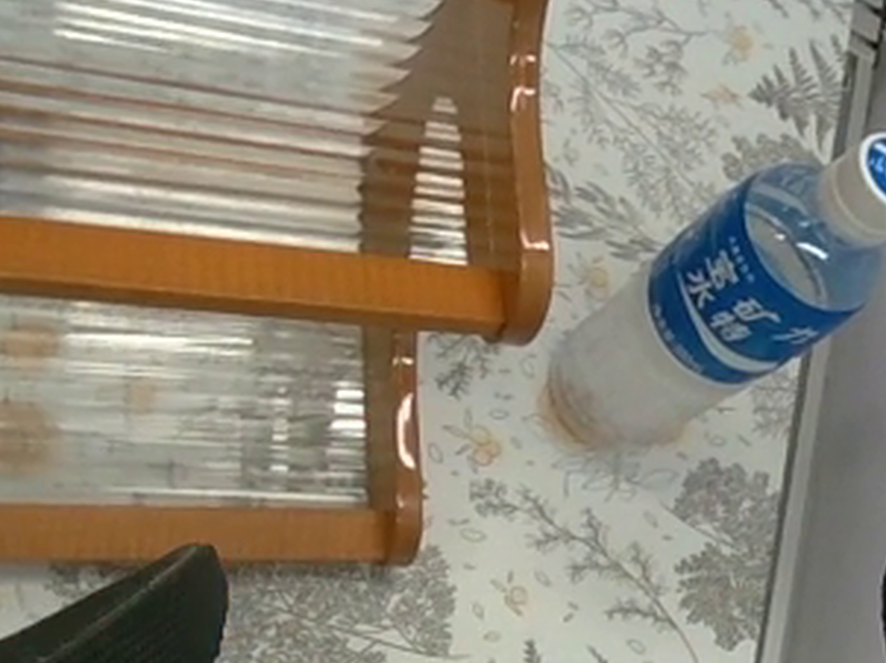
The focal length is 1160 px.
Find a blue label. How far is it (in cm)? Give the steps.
Location: (726, 318)
Edges: (685, 233), (782, 362)
Apparent size = √((782 - 685)² + (362 - 233)²) = 161 px
Physical size ≈ 5.9 cm
Depth = focal length × physical size / apparent size = 1160 × 5.9 / 161 = 42.5 cm
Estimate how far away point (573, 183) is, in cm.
57.4
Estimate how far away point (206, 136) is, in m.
0.501
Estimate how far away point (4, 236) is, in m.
0.298
